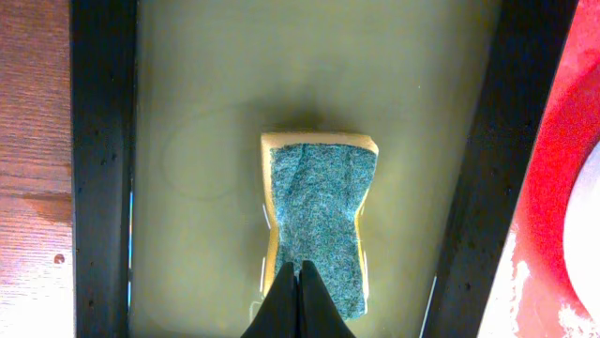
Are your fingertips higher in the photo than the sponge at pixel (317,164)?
no

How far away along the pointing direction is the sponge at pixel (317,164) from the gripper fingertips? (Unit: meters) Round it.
roughly 0.06m

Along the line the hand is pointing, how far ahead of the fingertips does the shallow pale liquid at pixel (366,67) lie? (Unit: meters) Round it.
roughly 0.09m

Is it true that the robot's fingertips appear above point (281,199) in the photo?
no

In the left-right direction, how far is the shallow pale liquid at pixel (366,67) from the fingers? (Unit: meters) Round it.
right by 0.03m

